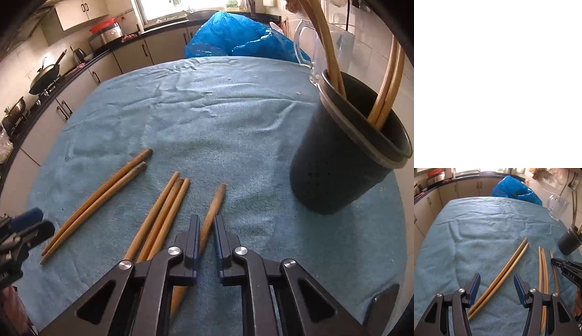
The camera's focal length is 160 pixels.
Query: Guess how far pixel (116,235) is from the lens.
Result: It's 0.132 meters away.
Query: I need to know: is the single chopstick at (213,204) over 0.06 meters from the camera?
Result: Yep.
Query: Is pixel (204,155) set back farther from the camera than pixel (206,301)?
Result: Yep.
Query: Identify the one closer to the camera: pixel (250,170) or pixel (204,83).
Result: pixel (250,170)
Query: At what distance from the camera does pixel (324,85) appear?
Result: Roughly 0.061 meters from the viewpoint.
Query: Pixel (239,197) — depth?
Result: About 0.136 meters.
Query: Estimate the true distance between pixel (239,197) and pixel (116,235).
Result: I get 0.123 meters.
